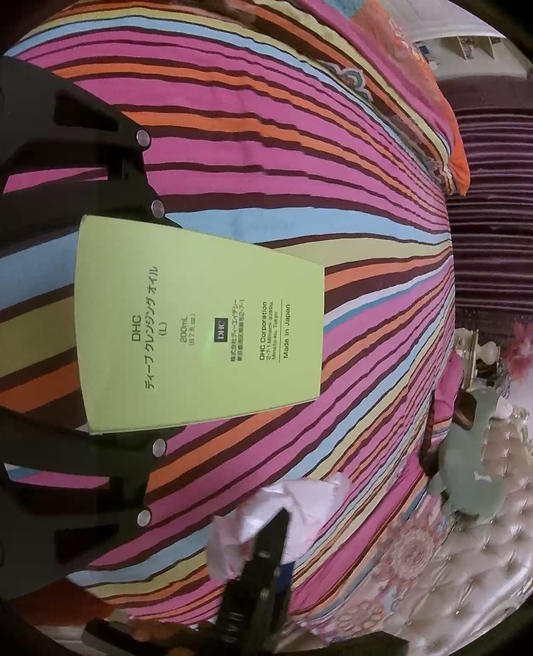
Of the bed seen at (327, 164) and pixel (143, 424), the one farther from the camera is the bed seen at (327, 164).
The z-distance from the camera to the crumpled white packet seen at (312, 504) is 135 mm.
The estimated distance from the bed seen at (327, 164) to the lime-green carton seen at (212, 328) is 280 mm.
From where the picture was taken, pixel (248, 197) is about 191 mm away.
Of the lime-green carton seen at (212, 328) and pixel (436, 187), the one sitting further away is pixel (436, 187).
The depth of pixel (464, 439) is 747 mm.
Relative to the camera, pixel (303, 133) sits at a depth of 226 mm.
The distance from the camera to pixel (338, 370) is 297 mm.
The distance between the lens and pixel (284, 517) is 122 mm.
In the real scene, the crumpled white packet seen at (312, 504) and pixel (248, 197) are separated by 237 mm, point to point.
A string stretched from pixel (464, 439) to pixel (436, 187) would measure 1091 mm.
